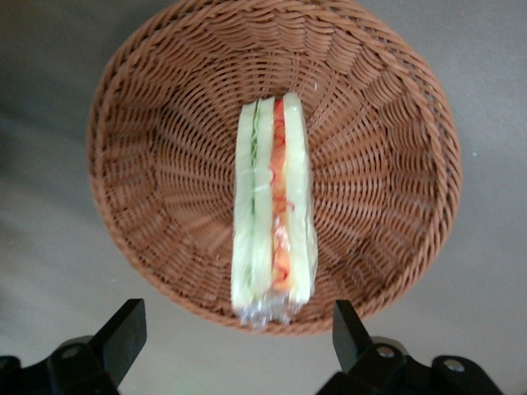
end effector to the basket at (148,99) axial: 0.12 m
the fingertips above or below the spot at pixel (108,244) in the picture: below
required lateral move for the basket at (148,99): left
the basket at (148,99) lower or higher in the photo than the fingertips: higher
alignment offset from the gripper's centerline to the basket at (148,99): left by 0.08 m; up by 0.12 m
